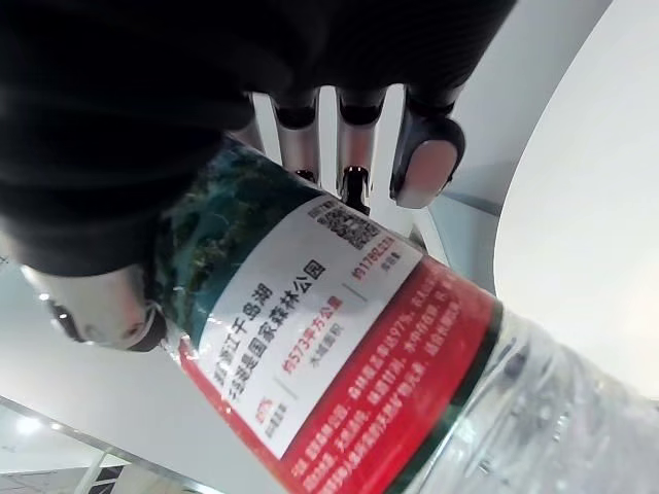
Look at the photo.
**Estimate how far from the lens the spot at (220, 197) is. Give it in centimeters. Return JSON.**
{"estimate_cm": 7.6}

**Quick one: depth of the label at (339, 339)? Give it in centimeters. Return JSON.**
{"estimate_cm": 6.6}

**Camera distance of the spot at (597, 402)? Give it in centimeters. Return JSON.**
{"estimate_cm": 6.3}

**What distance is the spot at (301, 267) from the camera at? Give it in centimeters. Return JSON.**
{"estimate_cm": 7.1}

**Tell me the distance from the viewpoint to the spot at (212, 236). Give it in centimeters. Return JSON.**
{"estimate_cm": 7.3}

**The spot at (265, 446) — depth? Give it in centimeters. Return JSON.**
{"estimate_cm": 6.8}

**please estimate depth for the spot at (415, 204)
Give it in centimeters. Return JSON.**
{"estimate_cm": 11.7}

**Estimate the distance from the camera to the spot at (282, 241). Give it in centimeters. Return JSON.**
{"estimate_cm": 7.3}

